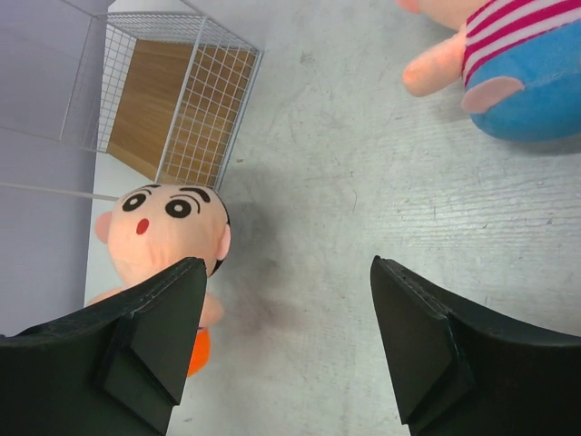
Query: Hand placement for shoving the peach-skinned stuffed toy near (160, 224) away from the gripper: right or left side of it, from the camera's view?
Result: Right.
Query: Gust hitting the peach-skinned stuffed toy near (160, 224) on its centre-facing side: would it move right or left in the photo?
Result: Left.
